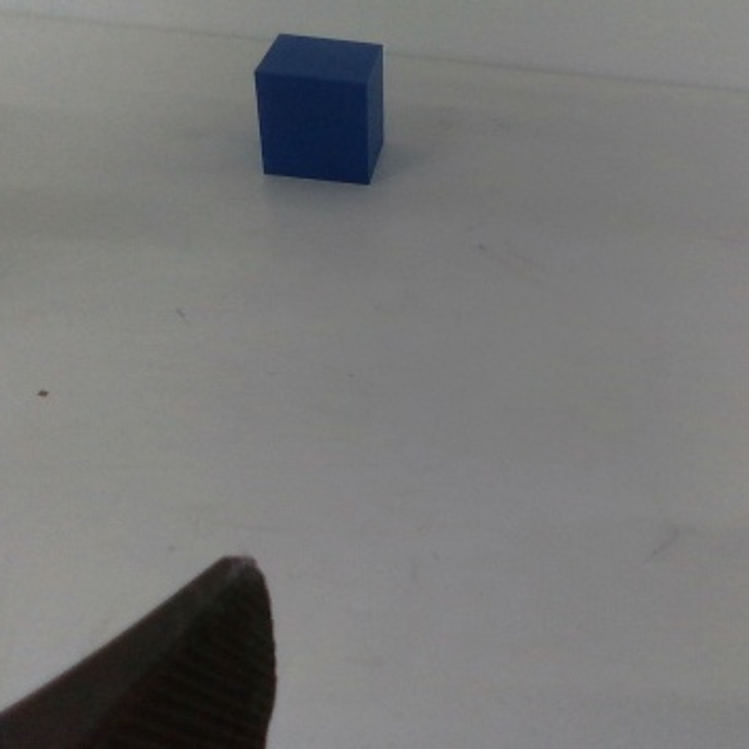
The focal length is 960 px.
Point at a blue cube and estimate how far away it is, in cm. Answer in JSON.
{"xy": [320, 75], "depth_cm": 44.1}
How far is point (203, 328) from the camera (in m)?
0.37
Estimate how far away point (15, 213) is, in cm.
42.5
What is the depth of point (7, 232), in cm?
41.2
